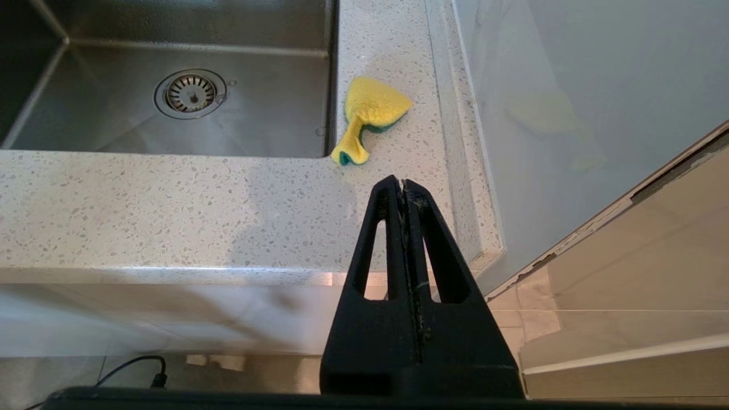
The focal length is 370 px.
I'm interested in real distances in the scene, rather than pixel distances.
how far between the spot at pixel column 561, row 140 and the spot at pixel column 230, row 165 247 mm
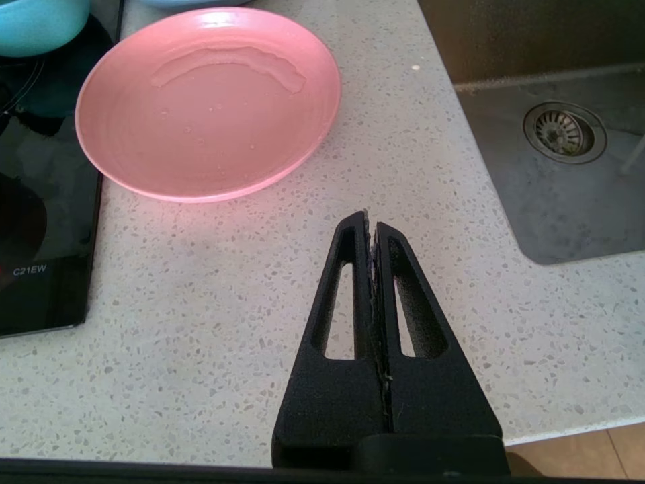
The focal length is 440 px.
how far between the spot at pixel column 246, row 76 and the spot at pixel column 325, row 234 176 mm
